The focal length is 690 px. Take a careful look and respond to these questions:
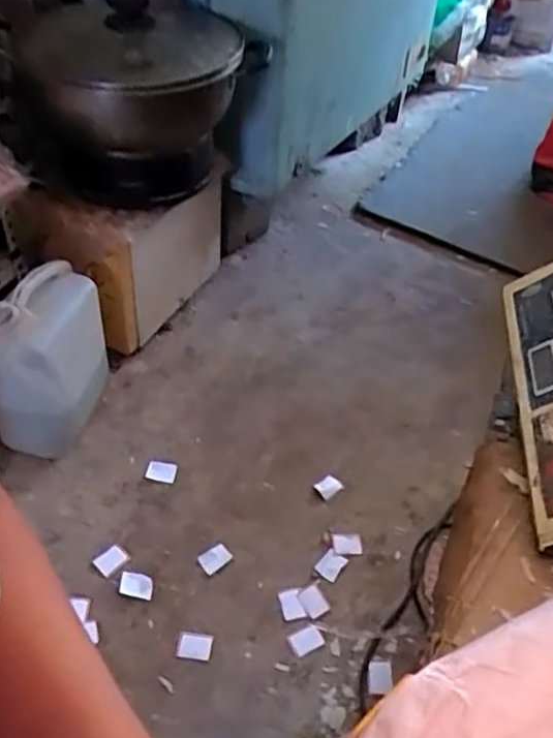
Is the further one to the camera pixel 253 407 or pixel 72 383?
pixel 253 407

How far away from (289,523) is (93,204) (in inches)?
23.58

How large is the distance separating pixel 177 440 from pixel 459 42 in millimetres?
1645

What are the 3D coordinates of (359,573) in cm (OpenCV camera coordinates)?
(12.4, 30.7, 103.5)

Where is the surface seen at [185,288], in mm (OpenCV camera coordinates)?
(-176, -155, 1354)

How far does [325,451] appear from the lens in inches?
46.18

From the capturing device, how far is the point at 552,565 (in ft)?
1.725

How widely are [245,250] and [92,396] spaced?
0.592 meters

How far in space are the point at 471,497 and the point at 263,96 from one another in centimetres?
83.0

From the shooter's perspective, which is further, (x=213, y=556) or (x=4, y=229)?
(x=4, y=229)

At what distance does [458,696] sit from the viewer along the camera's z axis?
0.405 meters

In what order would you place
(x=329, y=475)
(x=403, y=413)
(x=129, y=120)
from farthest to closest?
(x=403, y=413) > (x=329, y=475) > (x=129, y=120)

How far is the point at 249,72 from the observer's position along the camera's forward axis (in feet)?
3.784

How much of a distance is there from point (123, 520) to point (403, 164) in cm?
125.5

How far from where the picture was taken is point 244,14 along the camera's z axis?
3.911 feet

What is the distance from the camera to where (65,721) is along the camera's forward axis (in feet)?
1.025

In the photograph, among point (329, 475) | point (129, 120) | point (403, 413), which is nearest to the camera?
point (129, 120)

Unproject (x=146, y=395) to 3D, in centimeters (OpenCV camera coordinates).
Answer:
(-23.7, 4.8, 126.7)

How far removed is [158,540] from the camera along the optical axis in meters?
1.048

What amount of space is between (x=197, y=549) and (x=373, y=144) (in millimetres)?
1340

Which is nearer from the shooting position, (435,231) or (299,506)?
(299,506)

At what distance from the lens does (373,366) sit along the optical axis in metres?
1.295

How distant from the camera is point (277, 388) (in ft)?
4.277
